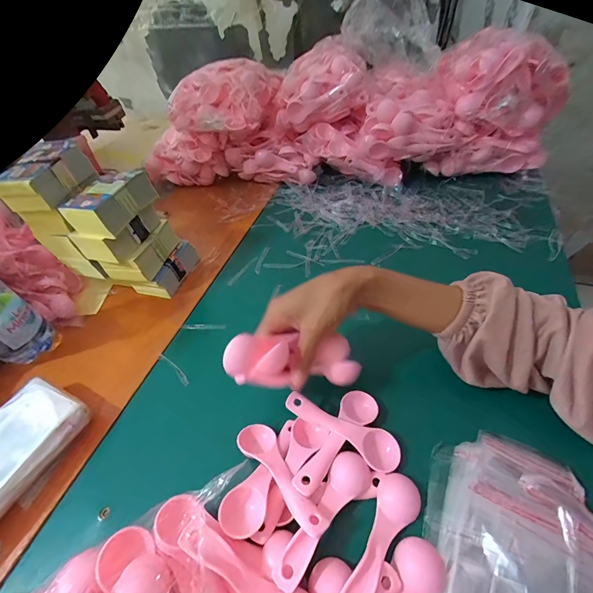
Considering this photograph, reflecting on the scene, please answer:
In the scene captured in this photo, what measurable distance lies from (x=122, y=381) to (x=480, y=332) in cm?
39.2

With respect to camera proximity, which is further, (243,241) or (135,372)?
(243,241)

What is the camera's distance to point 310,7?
43.95 inches

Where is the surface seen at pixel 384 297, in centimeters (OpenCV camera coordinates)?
(8.0, 0.1, 28.7)

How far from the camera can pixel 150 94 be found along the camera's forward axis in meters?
1.429

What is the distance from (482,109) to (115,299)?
0.623 metres

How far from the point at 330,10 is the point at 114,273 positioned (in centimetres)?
115.9

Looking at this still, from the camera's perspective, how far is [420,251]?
48.8 centimetres

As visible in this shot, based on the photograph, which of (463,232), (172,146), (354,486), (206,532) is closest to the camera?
(206,532)

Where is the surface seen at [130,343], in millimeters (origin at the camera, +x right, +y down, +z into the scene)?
(-216, 62, 414)

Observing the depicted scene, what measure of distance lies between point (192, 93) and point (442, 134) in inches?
17.02

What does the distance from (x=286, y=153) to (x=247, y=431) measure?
1.711ft

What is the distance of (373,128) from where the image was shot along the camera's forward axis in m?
0.543

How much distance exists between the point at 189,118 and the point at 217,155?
3.12 inches

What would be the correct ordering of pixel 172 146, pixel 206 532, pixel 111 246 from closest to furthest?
1. pixel 206 532
2. pixel 111 246
3. pixel 172 146

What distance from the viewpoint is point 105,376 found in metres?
0.388

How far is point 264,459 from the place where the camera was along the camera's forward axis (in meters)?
0.286

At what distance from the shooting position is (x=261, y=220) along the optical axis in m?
0.564

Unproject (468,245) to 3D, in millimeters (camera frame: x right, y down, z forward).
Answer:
(254, -76, 469)

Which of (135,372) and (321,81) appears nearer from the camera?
(135,372)

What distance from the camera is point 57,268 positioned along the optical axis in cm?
47.2

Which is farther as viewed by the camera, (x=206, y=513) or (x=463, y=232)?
(x=463, y=232)

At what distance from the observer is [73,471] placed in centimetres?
32.7
